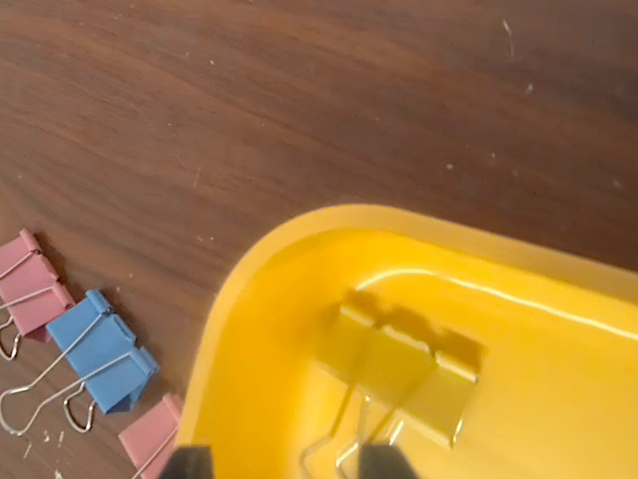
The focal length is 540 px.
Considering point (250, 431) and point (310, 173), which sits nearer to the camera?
point (250, 431)

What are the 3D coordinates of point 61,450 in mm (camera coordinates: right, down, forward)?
(-129, 97, 271)

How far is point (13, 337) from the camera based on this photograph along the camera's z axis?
0.29 meters

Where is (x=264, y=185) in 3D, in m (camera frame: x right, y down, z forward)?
(-0.024, -0.022, 0.233)

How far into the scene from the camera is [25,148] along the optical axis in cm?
29.0

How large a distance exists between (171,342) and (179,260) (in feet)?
0.11

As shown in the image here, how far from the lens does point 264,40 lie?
0.23 m

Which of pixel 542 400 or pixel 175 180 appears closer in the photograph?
pixel 542 400

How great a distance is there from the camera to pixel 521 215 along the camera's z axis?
0.20 meters

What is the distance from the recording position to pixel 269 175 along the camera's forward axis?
23.3 cm

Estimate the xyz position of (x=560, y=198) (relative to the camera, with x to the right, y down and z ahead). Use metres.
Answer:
(0.080, -0.014, 0.192)

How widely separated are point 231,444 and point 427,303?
3.18 inches

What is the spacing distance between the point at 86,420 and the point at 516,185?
21.9 cm

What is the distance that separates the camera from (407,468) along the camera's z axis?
0.09 meters

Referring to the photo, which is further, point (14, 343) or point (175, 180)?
point (14, 343)

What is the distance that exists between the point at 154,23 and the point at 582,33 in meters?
0.19

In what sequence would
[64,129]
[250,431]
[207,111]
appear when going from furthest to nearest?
[64,129]
[207,111]
[250,431]

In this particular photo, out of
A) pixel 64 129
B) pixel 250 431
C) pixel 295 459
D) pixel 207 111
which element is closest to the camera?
pixel 250 431

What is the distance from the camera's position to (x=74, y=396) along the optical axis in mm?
269

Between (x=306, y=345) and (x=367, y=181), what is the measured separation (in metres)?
0.06

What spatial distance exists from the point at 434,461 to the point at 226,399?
7.7 centimetres

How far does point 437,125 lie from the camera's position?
207mm

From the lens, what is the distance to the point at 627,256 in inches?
7.29
